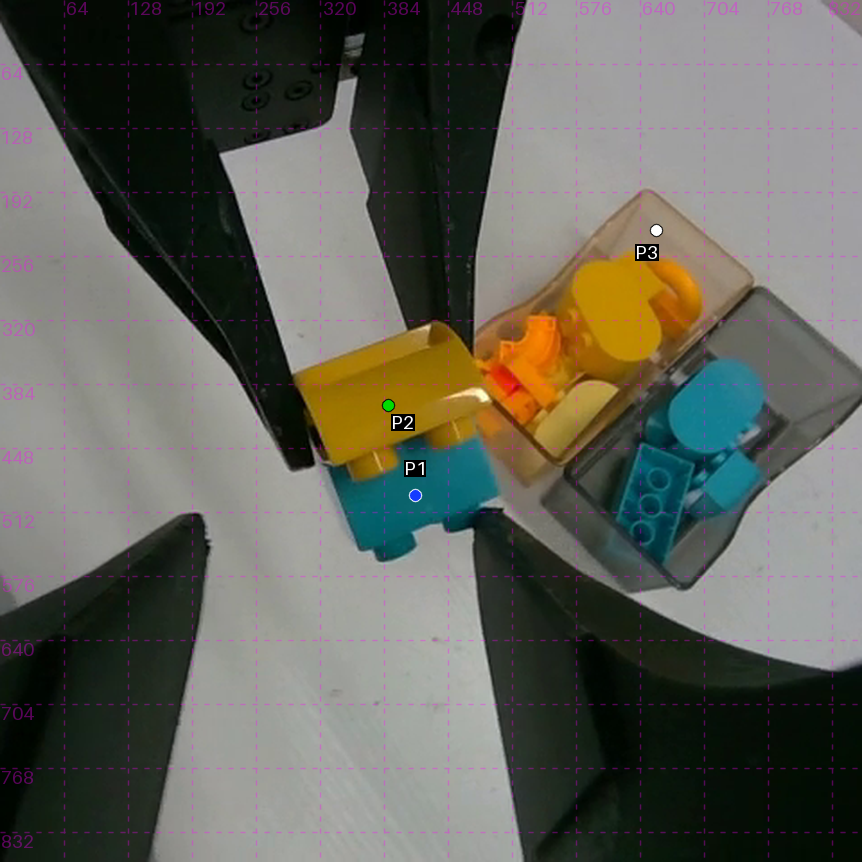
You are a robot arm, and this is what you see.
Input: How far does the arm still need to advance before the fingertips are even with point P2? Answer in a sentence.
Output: That'd be 8 mm.
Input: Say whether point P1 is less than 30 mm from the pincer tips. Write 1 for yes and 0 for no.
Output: 1
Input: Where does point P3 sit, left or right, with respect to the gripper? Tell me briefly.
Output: Right, judging by the image.
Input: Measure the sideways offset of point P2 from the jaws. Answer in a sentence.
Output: I'd say 10 mm to the right.
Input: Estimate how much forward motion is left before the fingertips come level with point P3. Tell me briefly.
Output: Approx. 270 mm.
